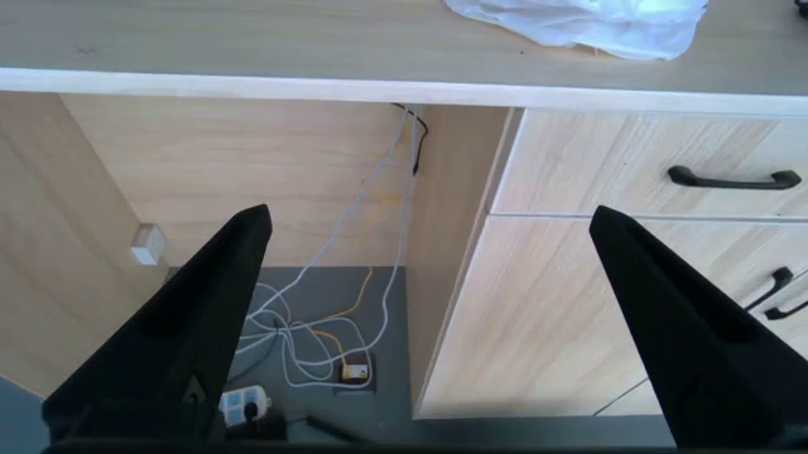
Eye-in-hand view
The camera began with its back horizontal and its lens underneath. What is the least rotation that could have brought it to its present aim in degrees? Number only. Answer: 39
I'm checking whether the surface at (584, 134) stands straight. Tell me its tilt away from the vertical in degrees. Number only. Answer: 2
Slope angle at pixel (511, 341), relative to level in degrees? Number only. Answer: 90
